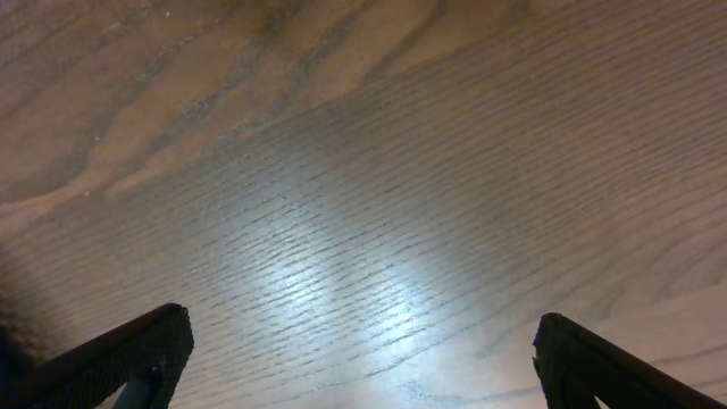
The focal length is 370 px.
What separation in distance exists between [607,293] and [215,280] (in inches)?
8.98

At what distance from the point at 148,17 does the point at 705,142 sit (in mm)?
273

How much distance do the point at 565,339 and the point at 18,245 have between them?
260 mm

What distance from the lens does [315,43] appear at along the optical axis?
16.5 cm

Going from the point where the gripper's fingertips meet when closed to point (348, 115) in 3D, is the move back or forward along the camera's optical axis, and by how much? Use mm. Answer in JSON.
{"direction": "forward", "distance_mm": 81}

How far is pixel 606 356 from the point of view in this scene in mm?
71

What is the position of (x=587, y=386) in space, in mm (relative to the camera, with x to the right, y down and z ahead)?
(47, 38, 76)

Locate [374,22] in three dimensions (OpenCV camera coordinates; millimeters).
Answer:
(6, -80, 162)

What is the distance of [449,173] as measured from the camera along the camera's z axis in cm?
18.8

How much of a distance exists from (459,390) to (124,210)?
229 millimetres

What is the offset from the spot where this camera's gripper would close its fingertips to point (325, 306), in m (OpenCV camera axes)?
(-0.020, 0.025, 0.121)

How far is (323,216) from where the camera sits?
0.20 metres

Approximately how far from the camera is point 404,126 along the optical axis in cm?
17.9

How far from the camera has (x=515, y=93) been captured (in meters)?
0.17

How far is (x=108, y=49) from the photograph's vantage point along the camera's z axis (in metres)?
0.16

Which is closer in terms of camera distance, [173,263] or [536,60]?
[536,60]

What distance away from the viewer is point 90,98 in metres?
0.17

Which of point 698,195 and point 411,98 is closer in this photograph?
point 411,98

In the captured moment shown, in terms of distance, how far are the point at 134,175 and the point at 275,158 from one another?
0.238 ft

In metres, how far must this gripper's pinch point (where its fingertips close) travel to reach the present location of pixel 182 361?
0.05

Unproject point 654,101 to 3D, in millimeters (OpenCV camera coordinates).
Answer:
(142, -49, 176)

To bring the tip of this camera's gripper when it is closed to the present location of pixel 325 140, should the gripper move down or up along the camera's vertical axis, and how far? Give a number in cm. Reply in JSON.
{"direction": "up", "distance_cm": 6.5}

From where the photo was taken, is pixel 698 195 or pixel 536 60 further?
pixel 698 195

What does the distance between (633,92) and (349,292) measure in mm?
176

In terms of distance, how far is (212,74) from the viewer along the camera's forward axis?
0.554 feet
